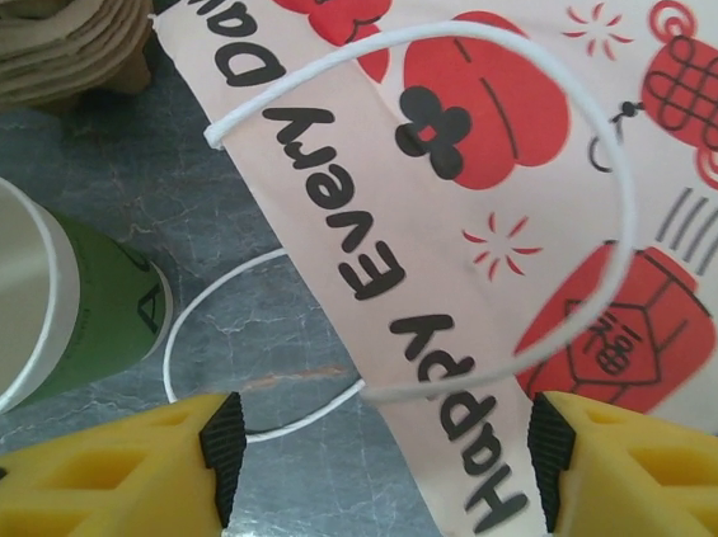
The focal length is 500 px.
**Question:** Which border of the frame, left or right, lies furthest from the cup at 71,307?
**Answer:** right

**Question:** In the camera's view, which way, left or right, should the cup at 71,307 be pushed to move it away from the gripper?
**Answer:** left

